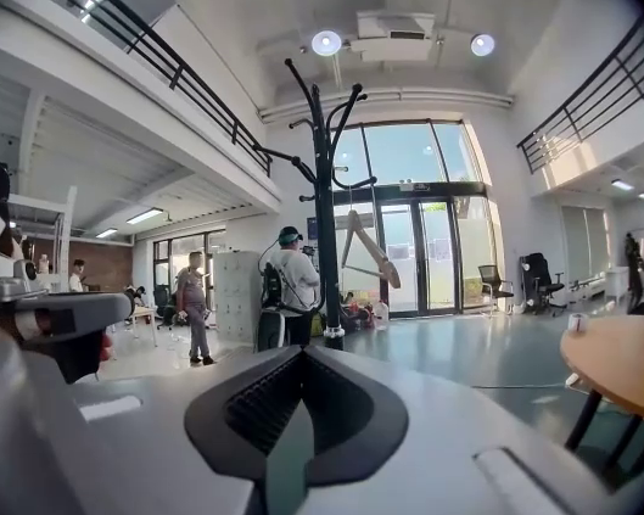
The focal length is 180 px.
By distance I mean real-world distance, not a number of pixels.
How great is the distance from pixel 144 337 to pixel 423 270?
6.036 metres

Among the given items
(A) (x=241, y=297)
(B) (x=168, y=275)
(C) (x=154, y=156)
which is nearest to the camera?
(C) (x=154, y=156)

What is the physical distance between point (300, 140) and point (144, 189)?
3.275 m

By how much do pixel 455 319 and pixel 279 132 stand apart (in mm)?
5533

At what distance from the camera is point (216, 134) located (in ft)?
5.507

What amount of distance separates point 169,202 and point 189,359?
9.577 ft

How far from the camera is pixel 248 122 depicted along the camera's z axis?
312.6 centimetres

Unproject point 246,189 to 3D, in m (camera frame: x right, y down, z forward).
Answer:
(-1.110, -1.019, 2.506)

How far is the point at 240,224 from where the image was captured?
3809 millimetres

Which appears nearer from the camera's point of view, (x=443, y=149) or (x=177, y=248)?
(x=443, y=149)

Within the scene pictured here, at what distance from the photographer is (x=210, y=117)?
1935 mm

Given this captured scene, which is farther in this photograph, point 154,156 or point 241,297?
point 241,297

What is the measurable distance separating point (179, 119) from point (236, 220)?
2.707 meters

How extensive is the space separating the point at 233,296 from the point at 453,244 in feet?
14.701

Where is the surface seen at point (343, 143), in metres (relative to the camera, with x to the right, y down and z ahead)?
(0.528, -2.602, 3.806)

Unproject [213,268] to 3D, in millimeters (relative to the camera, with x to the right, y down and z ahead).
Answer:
(-2177, 223, 3348)

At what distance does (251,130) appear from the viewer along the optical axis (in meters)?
3.232

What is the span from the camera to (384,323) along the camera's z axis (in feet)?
10.039

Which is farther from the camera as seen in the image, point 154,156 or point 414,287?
point 414,287

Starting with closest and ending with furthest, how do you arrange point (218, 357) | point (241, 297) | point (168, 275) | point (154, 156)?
1. point (154, 156)
2. point (218, 357)
3. point (241, 297)
4. point (168, 275)

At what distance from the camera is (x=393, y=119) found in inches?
141.42

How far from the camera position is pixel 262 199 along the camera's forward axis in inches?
117.91

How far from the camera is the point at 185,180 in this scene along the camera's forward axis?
207.3cm
